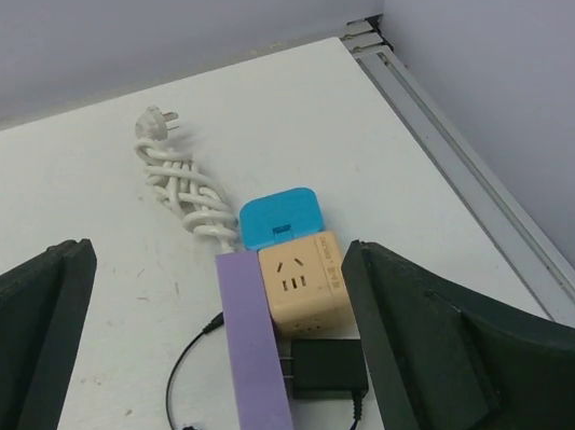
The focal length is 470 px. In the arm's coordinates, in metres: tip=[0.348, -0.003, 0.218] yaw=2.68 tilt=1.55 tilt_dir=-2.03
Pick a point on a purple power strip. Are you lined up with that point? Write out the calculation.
Purple power strip: at (263, 411)
Where the gripper would land if lowered vertically: (263, 398)
Gap right in the picture ~ -0.001 m
Gap up in the picture ~ -0.007 m
Picture right, in the arm's axes = (cos(yaw), sin(yaw)) = (cos(2.68), sin(2.68)) = (-0.895, 0.445)
Picture up, in the arm's axes = (-sin(yaw), cos(yaw)) = (-0.445, -0.895)
Move = gap right * picture right + gap up * picture up = -0.001 * (-0.895, 0.445) + (-0.007) * (-0.445, -0.895) = (0.004, 0.006) m
New position = tip + move = (0.348, -0.003) + (0.004, 0.006) = (0.352, 0.003) m
Distance to move = sqrt(0.004**2 + 0.006**2) = 0.007 m
Lined up (within 0.02 m)? 0.007 < 0.02, so yes
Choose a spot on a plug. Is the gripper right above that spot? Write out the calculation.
Plug: at (152, 122)
Where the gripper would land if lowered vertically: (263, 398)
Gap right in the picture ~ -0.096 m
Gap up in the picture ~ 0.262 m
Picture right, in the arm's axes = (cos(yaw), sin(yaw)) = (cos(2.68), sin(2.68)) = (-0.895, 0.445)
Picture up, in the arm's axes = (-sin(yaw), cos(yaw)) = (-0.445, -0.895)
Move = gap right * picture right + gap up * picture up = -0.096 * (-0.895, 0.445) + 0.262 * (-0.445, -0.895) = (-0.031, -0.277) m
New position = tip + move = (0.348, -0.003) + (-0.031, -0.277) = (0.317, -0.280) m
Distance to move = sqrt((-0.031)**2 + (-0.277)**2) = 0.279 m
Lined up (within 0.02 m)? 0.279 >= 0.02, so no
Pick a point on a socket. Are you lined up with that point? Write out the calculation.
Socket: at (302, 262)
Where the gripper would land if lowered vertically: (263, 398)
Gap right in the picture ~ 0.032 m
Gap up in the picture ~ 0.088 m
Picture right, in the arm's axes = (cos(yaw), sin(yaw)) = (cos(2.68), sin(2.68)) = (-0.895, 0.445)
Picture up, in the arm's axes = (-sin(yaw), cos(yaw)) = (-0.445, -0.895)
Move = gap right * picture right + gap up * picture up = 0.032 * (-0.895, 0.445) + 0.088 * (-0.445, -0.895) = (-0.068, -0.065) m
New position = tip + move = (0.348, -0.003) + (-0.068, -0.065) = (0.280, -0.068) m
Distance to move = sqrt((-0.068)**2 + (-0.065)**2) = 0.094 m
Lined up (within 0.02 m)? 0.094 >= 0.02, so no
